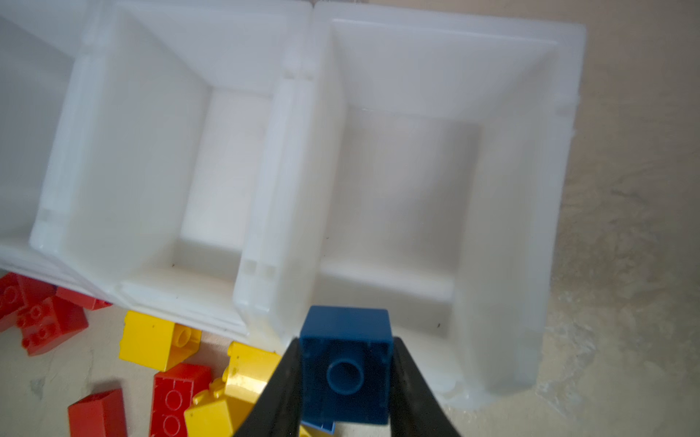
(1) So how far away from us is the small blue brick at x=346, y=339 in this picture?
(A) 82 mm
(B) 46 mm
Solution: A
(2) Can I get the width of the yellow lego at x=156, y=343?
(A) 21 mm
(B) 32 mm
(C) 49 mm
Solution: B
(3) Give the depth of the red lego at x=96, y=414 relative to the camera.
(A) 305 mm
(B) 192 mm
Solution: B
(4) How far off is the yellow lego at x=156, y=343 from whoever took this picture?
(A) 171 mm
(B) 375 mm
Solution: A
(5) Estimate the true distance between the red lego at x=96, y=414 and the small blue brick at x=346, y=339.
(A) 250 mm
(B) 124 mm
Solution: A
